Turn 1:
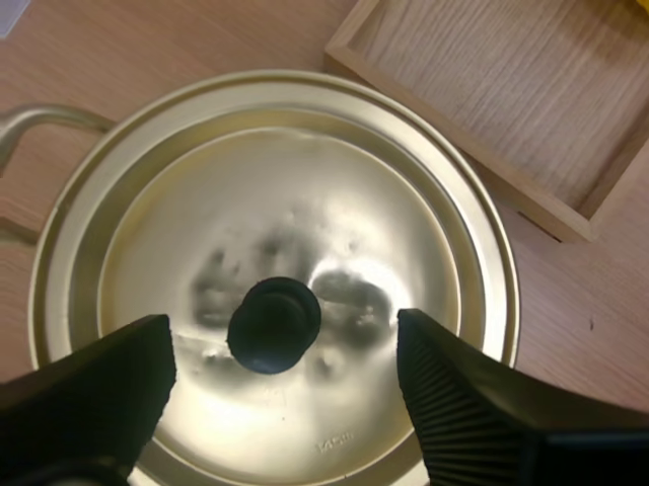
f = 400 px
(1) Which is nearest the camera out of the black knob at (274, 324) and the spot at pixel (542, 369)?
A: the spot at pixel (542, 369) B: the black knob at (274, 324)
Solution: B
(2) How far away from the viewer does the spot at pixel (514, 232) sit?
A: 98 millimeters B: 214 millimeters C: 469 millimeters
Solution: B
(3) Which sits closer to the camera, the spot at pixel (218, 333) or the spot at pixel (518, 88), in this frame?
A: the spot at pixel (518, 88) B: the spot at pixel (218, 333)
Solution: B
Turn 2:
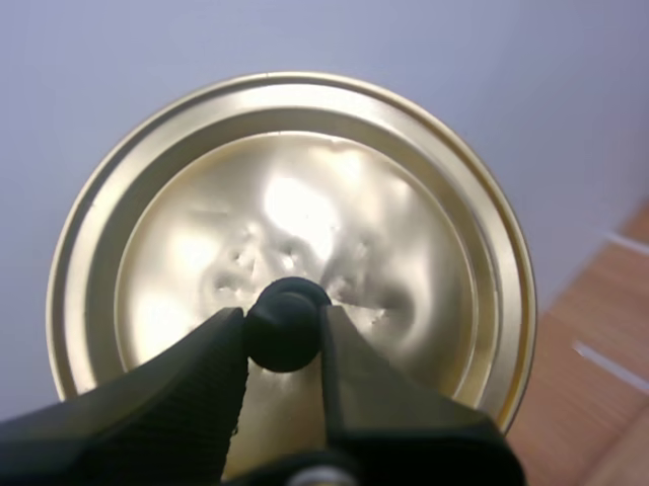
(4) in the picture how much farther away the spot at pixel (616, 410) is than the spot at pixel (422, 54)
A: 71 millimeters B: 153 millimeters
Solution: B
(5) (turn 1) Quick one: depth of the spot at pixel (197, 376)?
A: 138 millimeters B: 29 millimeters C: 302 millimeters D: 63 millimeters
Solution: A
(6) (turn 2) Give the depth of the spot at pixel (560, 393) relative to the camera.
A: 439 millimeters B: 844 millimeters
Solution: A
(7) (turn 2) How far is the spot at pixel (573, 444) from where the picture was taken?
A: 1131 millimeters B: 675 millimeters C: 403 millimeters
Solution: C
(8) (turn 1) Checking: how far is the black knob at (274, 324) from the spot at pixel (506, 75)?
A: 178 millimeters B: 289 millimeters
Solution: A
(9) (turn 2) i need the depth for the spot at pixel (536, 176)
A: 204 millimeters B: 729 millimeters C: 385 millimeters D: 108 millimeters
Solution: C
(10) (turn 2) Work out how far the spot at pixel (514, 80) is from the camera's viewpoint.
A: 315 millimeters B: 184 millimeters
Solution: A
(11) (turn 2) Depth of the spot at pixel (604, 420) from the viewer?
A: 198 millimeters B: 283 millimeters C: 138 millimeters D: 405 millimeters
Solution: D
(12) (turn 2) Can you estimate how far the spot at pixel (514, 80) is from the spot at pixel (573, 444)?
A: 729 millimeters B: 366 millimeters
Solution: B
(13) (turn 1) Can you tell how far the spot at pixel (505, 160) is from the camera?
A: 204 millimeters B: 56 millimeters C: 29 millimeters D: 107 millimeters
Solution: A
